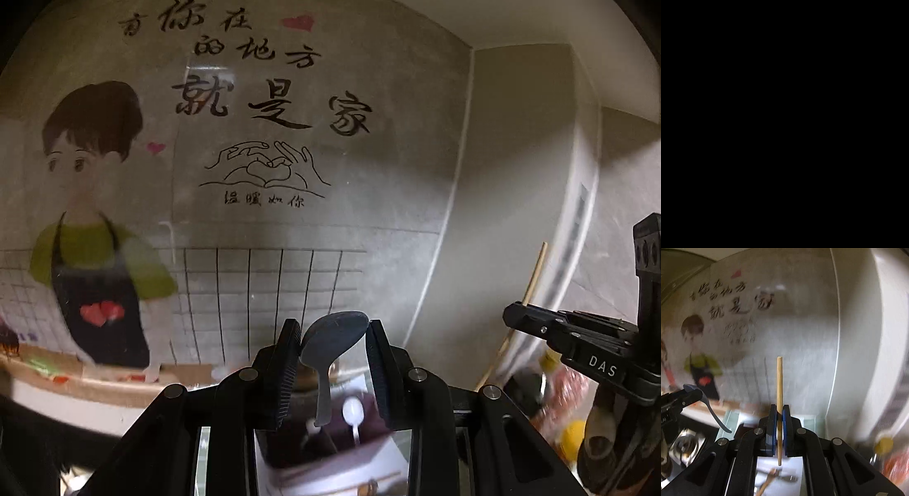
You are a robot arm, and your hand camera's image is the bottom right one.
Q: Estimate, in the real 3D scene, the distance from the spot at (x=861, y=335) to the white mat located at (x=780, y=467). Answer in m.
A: It's about 0.440 m.
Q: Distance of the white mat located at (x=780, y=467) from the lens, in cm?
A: It's roughly 30.3 cm from the lens.
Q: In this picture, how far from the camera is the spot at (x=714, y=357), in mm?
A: Depth: 383 mm.
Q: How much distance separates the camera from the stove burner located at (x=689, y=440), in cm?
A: It's roughly 31.8 cm from the lens.
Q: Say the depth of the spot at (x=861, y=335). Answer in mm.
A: 171 mm, roughly.
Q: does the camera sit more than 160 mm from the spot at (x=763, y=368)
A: yes
